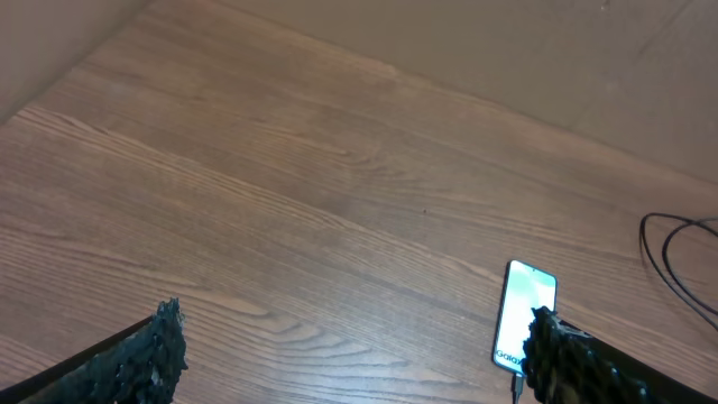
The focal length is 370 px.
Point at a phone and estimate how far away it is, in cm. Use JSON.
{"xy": [530, 285], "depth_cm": 53.0}
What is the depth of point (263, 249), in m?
0.491
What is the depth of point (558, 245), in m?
0.586
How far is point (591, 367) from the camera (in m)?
0.073
